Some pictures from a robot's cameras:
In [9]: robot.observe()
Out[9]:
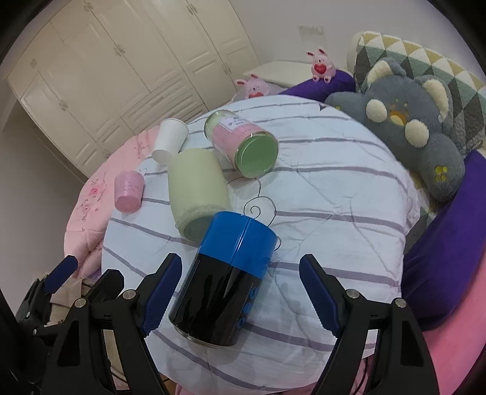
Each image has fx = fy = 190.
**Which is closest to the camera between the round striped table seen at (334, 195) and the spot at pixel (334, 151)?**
The round striped table seen at (334, 195), I think.

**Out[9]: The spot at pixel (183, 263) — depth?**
I'd say 22.0 centimetres.

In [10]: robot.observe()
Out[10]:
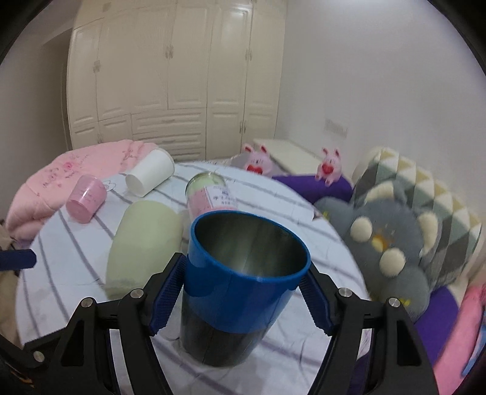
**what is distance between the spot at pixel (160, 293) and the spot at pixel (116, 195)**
Estimated: 32.7 centimetres.

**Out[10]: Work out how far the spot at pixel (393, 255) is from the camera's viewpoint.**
The depth is 43.8 centimetres.

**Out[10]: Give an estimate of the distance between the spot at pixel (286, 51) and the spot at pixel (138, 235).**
It comes to 216.5 centimetres.

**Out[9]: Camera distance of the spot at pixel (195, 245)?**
Roughly 22.8 centimetres from the viewpoint.

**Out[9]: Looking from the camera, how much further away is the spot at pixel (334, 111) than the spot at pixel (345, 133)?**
I'd say 4.0 centimetres.

